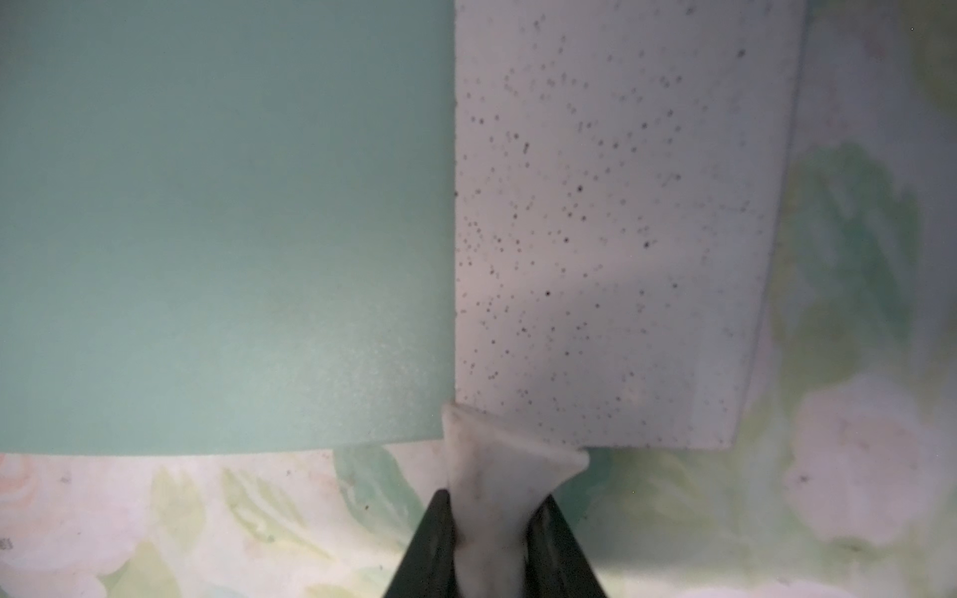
The TCP, moving up or down in the tool frame to center on the pale green board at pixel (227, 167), needs to go 8 cm up.
To be in line with the pale green board, the fingertips should slide 6 cm left.
The distance from the camera to the pale green board is 8 cm.
